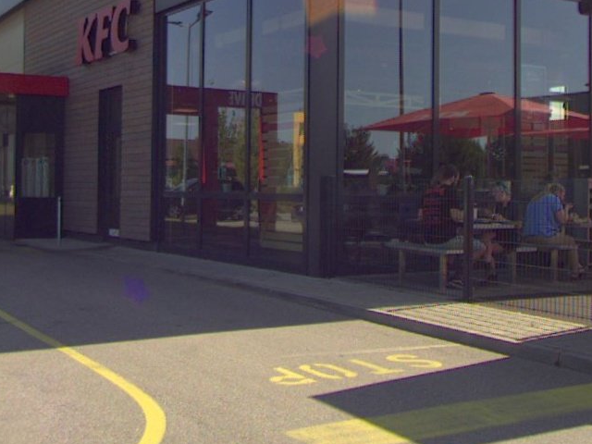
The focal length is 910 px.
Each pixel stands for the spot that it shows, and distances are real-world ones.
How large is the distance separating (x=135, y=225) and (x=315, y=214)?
218 inches

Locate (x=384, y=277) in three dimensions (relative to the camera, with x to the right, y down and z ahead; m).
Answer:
(1.05, 0.64, 11.22)

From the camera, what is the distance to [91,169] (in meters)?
18.2

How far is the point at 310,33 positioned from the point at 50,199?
32.1ft

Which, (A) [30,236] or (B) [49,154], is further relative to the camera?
(B) [49,154]

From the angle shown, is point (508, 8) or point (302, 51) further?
point (508, 8)

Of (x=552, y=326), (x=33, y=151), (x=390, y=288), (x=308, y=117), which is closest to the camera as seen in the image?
(x=552, y=326)

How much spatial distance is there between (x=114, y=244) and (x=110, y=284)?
5351 mm

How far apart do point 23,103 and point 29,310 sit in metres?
11.5

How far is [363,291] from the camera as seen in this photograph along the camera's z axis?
32.2 ft

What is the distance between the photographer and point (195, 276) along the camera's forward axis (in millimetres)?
11537

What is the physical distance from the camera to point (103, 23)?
56.5 feet

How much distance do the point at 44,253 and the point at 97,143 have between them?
14.5 ft

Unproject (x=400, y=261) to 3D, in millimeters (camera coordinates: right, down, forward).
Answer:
(1422, 506, 12795)

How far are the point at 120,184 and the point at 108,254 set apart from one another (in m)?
2.84

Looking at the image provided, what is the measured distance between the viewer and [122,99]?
16841mm

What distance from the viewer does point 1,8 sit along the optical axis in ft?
77.7

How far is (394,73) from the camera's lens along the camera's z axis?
70.0 feet

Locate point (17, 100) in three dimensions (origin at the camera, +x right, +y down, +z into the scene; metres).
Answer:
(-6.07, -2.54, 19.26)

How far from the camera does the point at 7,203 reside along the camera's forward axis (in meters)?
19.3

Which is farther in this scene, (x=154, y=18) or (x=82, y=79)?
(x=82, y=79)

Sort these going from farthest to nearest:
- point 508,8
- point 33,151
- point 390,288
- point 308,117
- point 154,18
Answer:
point 33,151 > point 154,18 > point 508,8 > point 308,117 > point 390,288

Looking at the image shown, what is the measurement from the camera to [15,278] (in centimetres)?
1098
